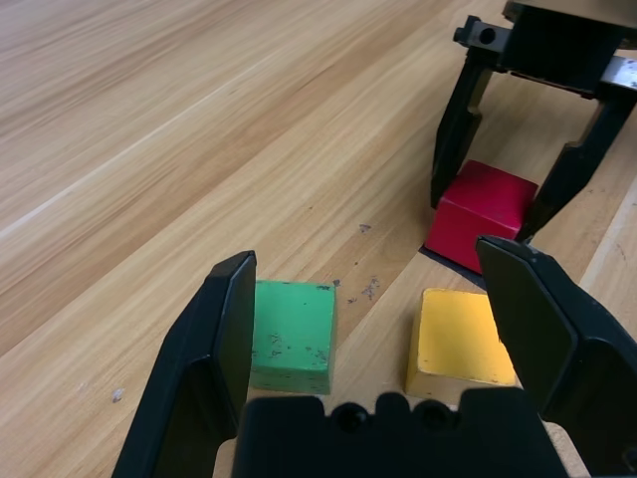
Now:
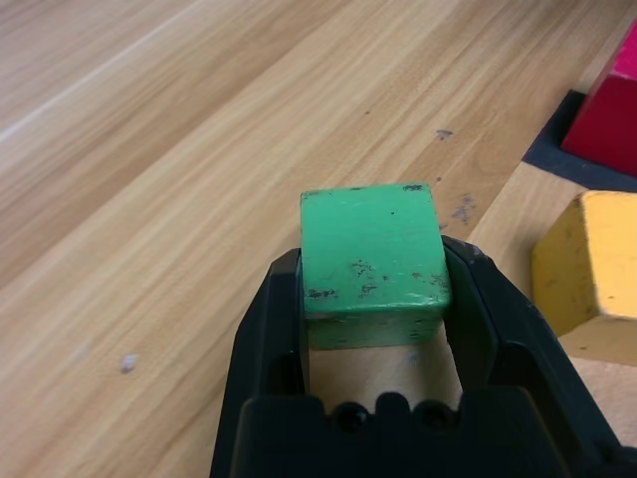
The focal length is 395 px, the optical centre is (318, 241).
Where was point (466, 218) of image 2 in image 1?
[371, 295]
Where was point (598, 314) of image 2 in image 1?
[418, 371]
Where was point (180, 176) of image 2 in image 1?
[166, 253]
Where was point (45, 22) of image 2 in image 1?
[70, 120]
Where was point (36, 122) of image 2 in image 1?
[59, 204]
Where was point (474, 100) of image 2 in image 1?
[391, 201]
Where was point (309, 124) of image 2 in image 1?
[266, 215]
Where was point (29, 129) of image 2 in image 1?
[53, 210]
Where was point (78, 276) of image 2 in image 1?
[84, 328]
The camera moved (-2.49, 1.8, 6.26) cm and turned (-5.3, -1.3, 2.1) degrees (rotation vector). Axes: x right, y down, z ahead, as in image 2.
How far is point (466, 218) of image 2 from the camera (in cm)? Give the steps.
Same point in image 1: (371, 295)
Lens distortion: small
Without the rotation = (371, 295) rotated by (5.3, 1.3, -2.1) degrees = (381, 256)
Disparity in x = 381 - 466 = -85 px
Pixels from centre = 381 - 318 = 63 px
Depth = (focal length × move right - pixels from centre × move ahead) / disparity = (395 × (-2.49) - 63 × 6.26) / (-85) = (-983.55 - 394.38) / (-85) = -1377.93 / (-85) = 16.2 cm
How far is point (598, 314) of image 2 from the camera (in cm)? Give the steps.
Same point in image 1: (418, 371)
Lens distortion: small
Without the rotation = (418, 371) rotated by (5.3, 1.3, -2.1) degrees = (429, 328)
Disparity in x = 429 - 598 = -169 px
Pixels from centre = 429 - 318 = 111 px
Depth = (focal length × move right - pixels from centre × move ahead) / disparity = (395 × (-2.49) - 111 × 6.26) / (-169) = (-983.55 - 694.86) / (-169) = -1678.41 / (-169) = 9.9 cm
